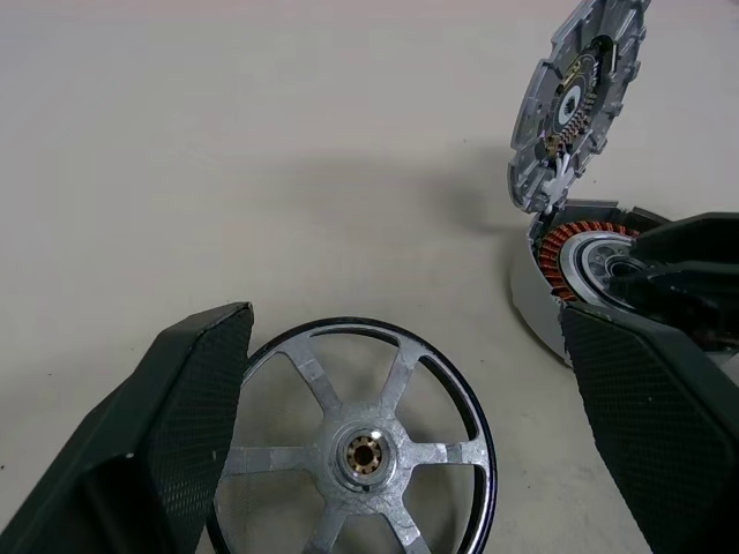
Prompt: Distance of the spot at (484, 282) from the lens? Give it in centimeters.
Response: 21.5 centimeters

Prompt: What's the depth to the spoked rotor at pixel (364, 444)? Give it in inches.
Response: 4.8 inches

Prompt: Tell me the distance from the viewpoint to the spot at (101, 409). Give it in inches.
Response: 2.4 inches

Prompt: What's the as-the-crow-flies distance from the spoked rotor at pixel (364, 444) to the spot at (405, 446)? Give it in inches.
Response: 0.5 inches

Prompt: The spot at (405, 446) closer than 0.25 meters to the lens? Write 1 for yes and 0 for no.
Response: 1

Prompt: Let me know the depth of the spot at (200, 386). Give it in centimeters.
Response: 7.2 centimeters

